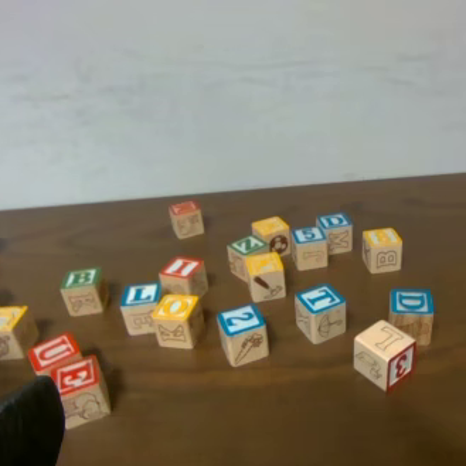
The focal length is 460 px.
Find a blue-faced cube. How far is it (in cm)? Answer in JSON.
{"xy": [320, 302], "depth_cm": 35.0}
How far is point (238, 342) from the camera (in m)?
0.328
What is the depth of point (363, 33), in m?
0.533
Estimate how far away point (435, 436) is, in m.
0.277
